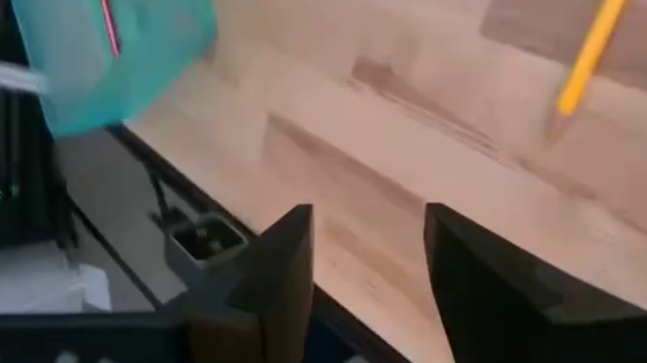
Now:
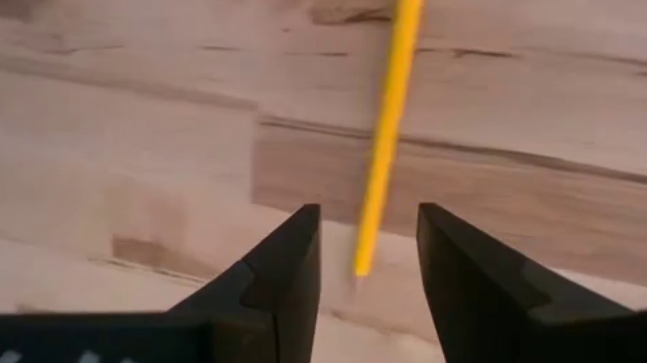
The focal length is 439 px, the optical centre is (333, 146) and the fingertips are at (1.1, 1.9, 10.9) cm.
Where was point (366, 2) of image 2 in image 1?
out of view
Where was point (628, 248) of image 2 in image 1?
out of view
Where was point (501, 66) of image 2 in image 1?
out of view
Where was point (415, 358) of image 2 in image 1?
[594, 232]
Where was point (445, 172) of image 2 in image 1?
out of view
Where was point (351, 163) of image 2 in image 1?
out of view
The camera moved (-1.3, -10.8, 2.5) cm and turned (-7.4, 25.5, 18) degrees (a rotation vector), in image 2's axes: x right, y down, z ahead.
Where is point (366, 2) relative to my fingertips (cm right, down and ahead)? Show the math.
In image 1: out of view, so can't triangulate
Depth ≈ 14.5 cm
Right of the camera = (x - centre x) * depth / focal length = (366 - 333) * 14.5 / 439 = 1.1 cm
Down from the camera = (y - centre y) * depth / focal length = (2 - 146) * 14.5 / 439 = -4.8 cm
From the fingertips = (right, down, depth) - fingertips = (1.1, -4.8, 14.5) - (1.1, 1.9, 10.9) = (0.0, -6.7, 3.6) cm
Would closing now pinch that exact spot? no
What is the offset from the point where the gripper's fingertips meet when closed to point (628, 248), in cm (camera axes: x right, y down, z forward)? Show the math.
In image 1: out of view, so can't triangulate
Depth ≈ 16.4 cm
Right of the camera ≈ 11.2 cm
Down from the camera ≈ 3.9 cm
From the fingertips = (right, down, depth) - fingertips = (11.2, 3.9, 16.4) - (1.1, 1.9, 10.9) = (10.1, 2.0, 5.5) cm
Would closing now pinch that exact spot? no
